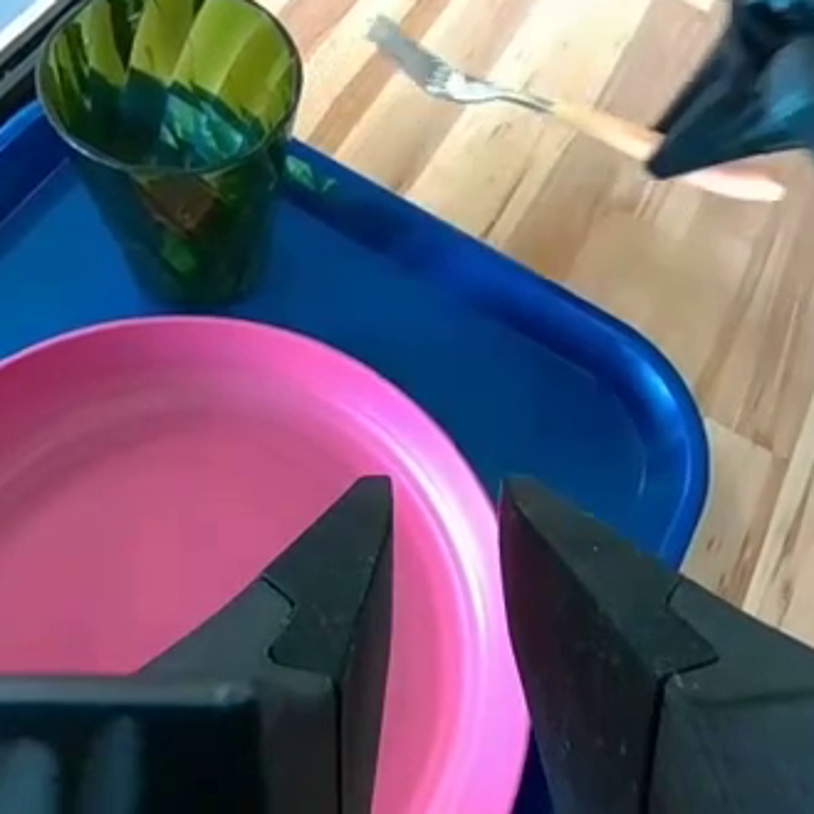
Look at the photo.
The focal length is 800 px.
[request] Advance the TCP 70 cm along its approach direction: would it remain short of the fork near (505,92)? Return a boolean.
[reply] false
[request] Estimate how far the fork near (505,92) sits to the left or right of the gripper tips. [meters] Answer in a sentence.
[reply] Lining my fingers up with the fork near (505,92) takes a sideways move of 0.058 m right.
